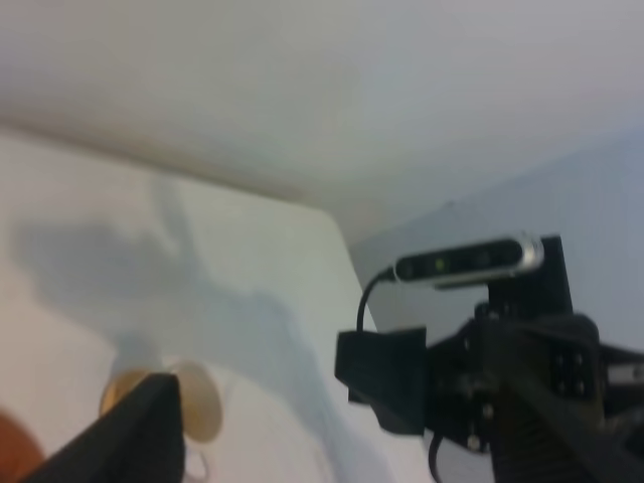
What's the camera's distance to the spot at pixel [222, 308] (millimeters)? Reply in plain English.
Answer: Measured from the camera, the spot at pixel [222, 308] is 399 mm away.
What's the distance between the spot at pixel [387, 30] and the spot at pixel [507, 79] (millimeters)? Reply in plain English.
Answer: Taking depth into account, the spot at pixel [387, 30] and the spot at pixel [507, 79] are 152 mm apart.
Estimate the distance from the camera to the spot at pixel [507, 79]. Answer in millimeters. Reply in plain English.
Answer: The depth of the spot at pixel [507, 79] is 519 mm.
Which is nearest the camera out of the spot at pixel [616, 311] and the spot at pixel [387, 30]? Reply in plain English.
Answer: Depth-wise, of the spot at pixel [616, 311] and the spot at pixel [387, 30], the nearer is the spot at pixel [387, 30].
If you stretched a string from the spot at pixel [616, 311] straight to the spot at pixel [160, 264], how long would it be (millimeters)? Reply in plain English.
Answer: A straight line from the spot at pixel [616, 311] to the spot at pixel [160, 264] would be 550 mm long.
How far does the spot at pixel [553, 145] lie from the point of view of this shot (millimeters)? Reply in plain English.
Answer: The distance between the lens and the spot at pixel [553, 145] is 686 mm.
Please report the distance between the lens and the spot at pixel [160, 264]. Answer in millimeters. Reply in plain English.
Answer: The camera's distance to the spot at pixel [160, 264] comes out to 362 mm.
